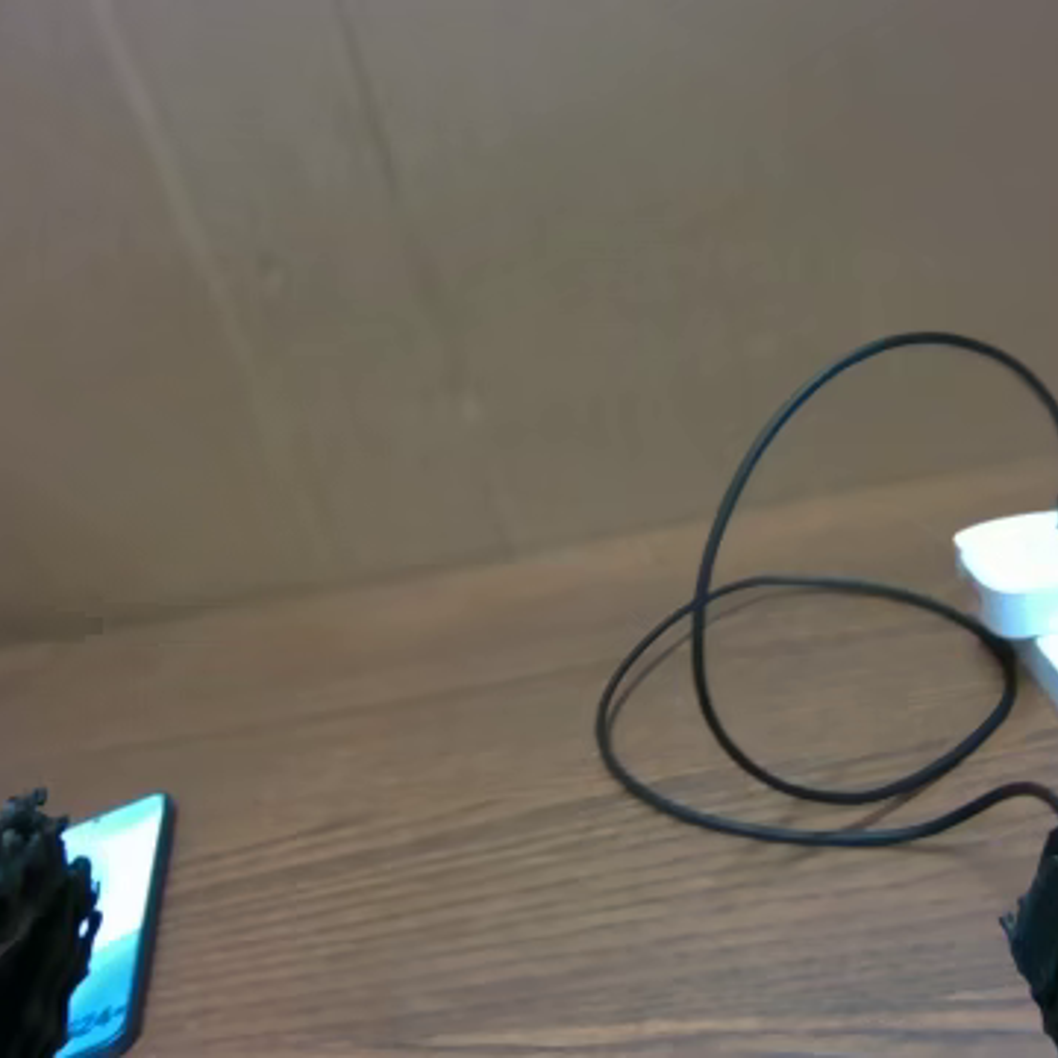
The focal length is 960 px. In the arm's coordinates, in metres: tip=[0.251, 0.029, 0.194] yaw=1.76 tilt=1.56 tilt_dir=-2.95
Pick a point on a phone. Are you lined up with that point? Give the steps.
Phone: at (124, 839)
Spot straight below the gripper: below the picture
Gap right in the picture ≈ -0.282 m
Gap up in the picture ≈ 0.281 m
Picture right, in the arm's axes = (cos(yaw), sin(yaw)) = (cos(1.76), sin(1.76)) = (-0.188, 0.982)
Picture up, in the arm's axes = (-sin(yaw), cos(yaw)) = (-0.982, -0.188)
Move = gap right · picture right + gap up · picture up = -0.282 · (-0.188, 0.982) + 0.281 · (-0.982, -0.188) = (-0.223, -0.330) m
Goal = tip + move = (0.251, 0.029) + (-0.223, -0.330) = (0.028, -0.301) m
Distance to move = √((-0.223)² + (-0.330)²) = 0.398 m
Lined up (within 0.02 m)? 0.398 ≥ 0.02, so no
